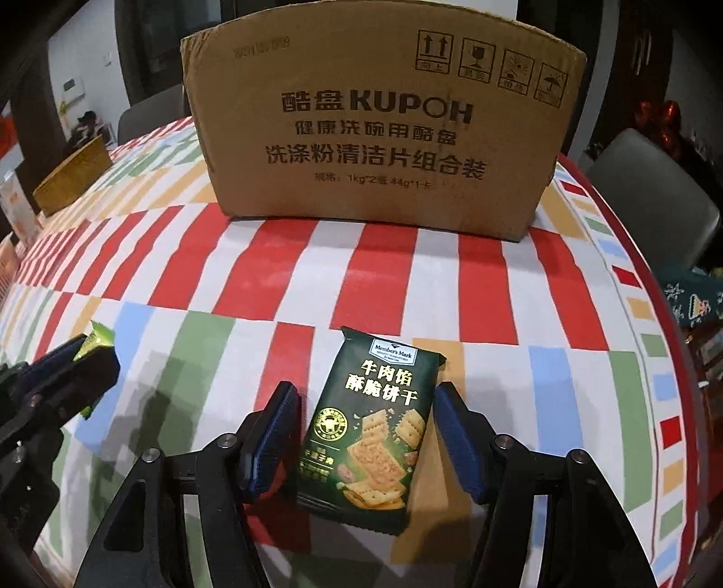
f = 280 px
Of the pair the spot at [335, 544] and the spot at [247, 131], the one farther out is the spot at [247, 131].
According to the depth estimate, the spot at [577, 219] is 8.4 inches from the camera.
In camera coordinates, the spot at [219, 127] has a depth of 5.0 inches.
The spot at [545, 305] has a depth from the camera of 6.0 inches.
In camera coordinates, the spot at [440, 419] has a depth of 4.2 inches.
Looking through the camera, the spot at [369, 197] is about 6.7 inches away.
